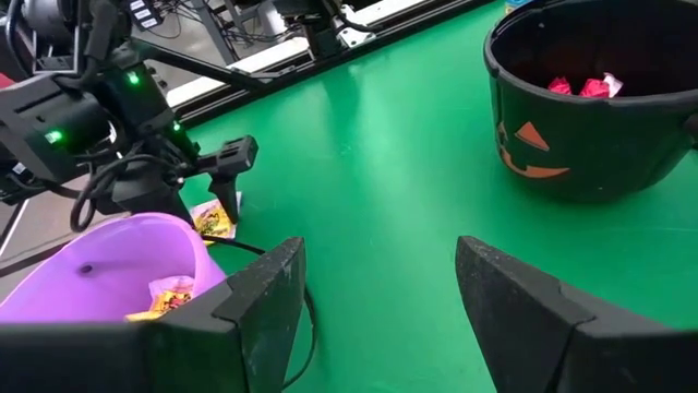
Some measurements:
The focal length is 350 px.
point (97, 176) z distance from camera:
316 mm.
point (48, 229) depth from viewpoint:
555 mm.
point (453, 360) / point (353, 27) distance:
552 mm.
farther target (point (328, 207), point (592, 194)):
Point (328, 207).
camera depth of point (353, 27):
623 mm.
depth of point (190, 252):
298 mm.
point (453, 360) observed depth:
279 mm.
